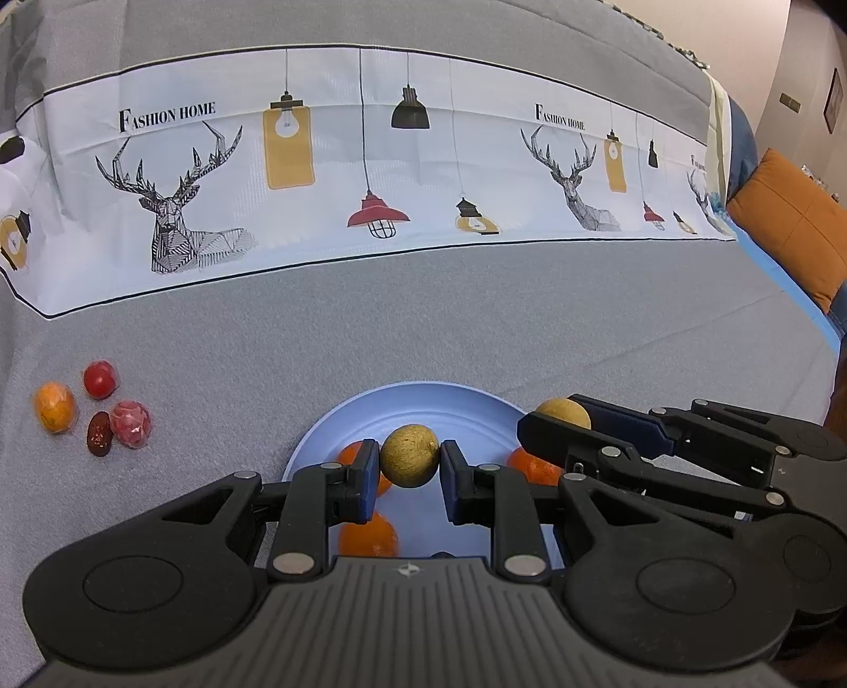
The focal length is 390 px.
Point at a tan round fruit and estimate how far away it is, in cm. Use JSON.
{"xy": [410, 450], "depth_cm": 14.2}
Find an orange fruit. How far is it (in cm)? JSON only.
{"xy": [375, 538], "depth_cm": 19.6}
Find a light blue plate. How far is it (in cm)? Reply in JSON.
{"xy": [477, 419], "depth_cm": 28.7}
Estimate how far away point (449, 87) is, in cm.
47.2
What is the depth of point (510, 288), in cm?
42.8
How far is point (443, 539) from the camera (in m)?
0.227
